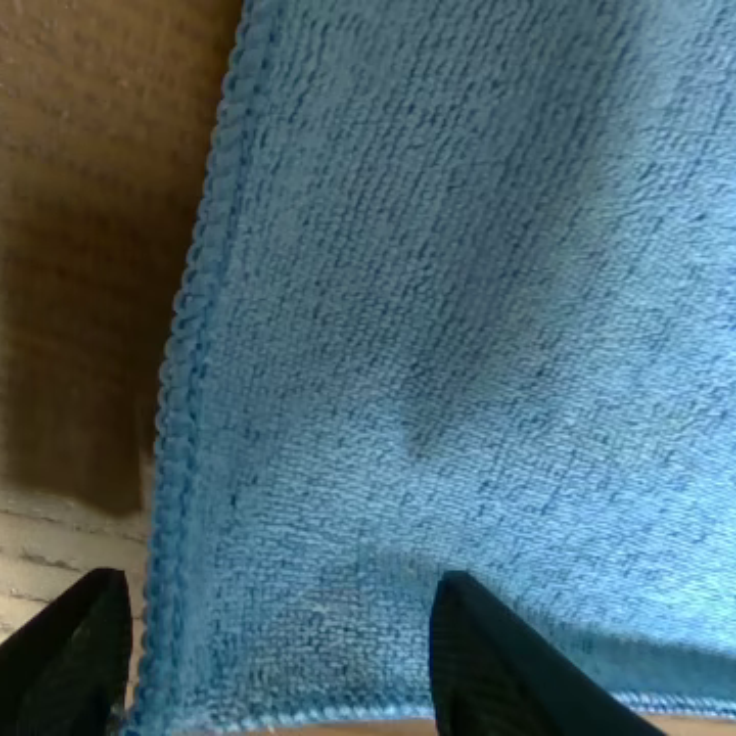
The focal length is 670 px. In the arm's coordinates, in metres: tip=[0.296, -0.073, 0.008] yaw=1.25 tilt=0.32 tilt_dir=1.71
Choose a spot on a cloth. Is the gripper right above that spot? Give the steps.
Cloth: pixel (536, 307)
Spot straight below the gripper: (249, 561)
Error right in the image: about 0.050 m
Error up in the image: about 0.038 m
Image right, in the arm's axes = (cos(yaw), sin(yaw)) = (cos(1.25), sin(1.25)) = (0.315, 0.949)
Image up, in the arm's axes = (-sin(yaw), cos(yaw)) = (-0.949, 0.315)
Move = error right * image right + error up * image up = 0.050 * (0.315, 0.949) + 0.038 * (-0.949, 0.315) = (-0.020, 0.059) m
Goal = tip + move = (0.296, -0.073) + (-0.020, 0.059) = (0.276, -0.014) m
Length of the move = sqrt((-0.020)^2 + 0.059^2) = 0.062 m
Lined up (within 0.02 m)? 0.062 >= 0.02, so no
